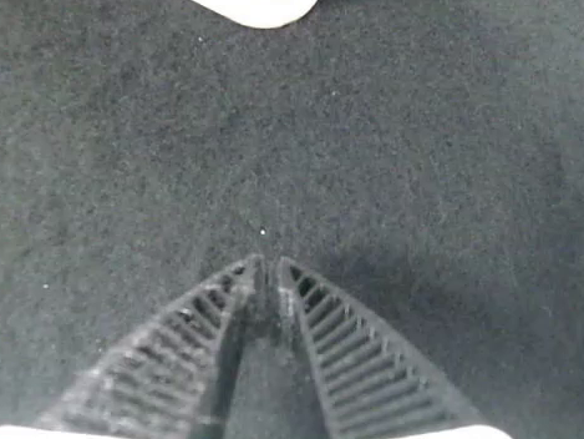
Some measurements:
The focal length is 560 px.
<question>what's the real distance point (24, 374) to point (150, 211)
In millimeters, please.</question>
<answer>The distance from point (24, 374) to point (150, 211) is 47 mm.</answer>
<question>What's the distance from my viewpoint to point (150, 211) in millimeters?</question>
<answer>Point (150, 211) sits 146 mm from the camera.</answer>
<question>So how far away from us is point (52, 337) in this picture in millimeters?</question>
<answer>The distance between the camera and point (52, 337) comes out to 140 mm.</answer>
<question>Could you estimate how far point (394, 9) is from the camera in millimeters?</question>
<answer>The range from the camera to point (394, 9) is 157 mm.</answer>
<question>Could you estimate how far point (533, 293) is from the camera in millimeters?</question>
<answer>The depth of point (533, 293) is 149 mm.</answer>
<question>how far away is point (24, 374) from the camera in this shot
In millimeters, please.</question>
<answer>Point (24, 374) is at a depth of 136 mm.</answer>
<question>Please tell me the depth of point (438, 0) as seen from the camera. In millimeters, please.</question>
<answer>Seen from the camera, point (438, 0) lies at a depth of 158 mm.</answer>
